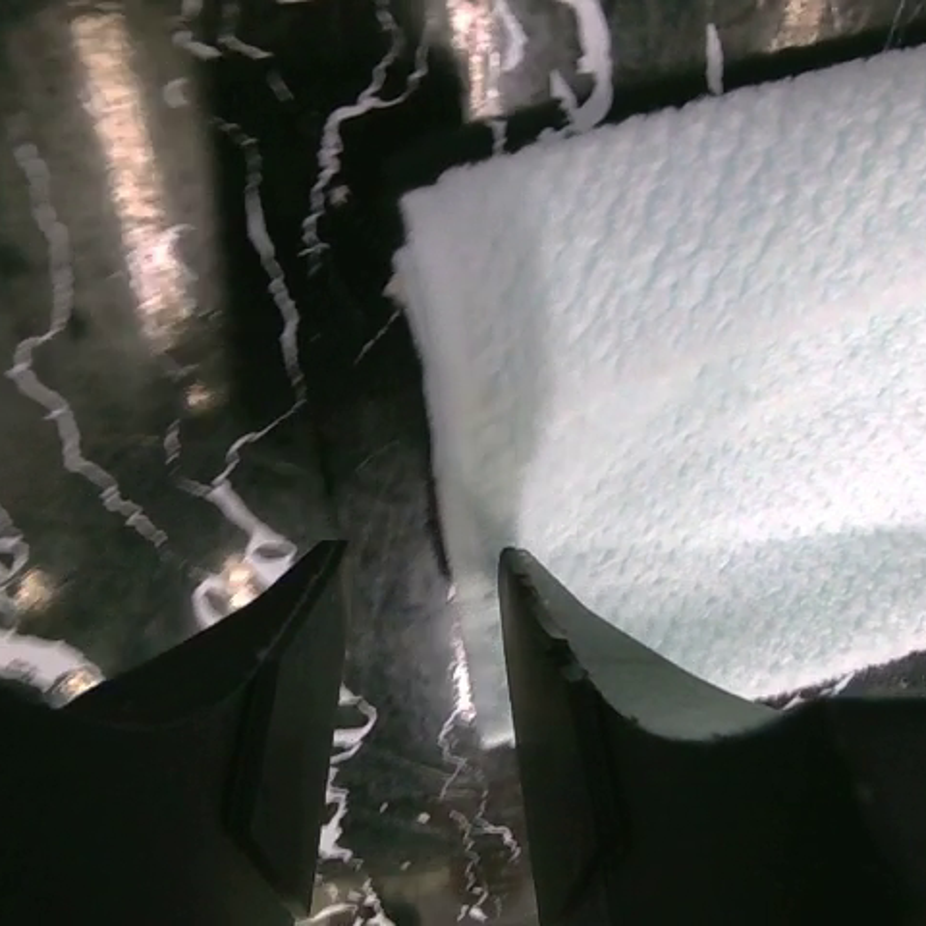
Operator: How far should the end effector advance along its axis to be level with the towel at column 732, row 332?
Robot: About 2.9 cm along the axis.
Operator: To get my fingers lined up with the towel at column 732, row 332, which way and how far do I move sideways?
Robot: Around 5.8 cm to the right.
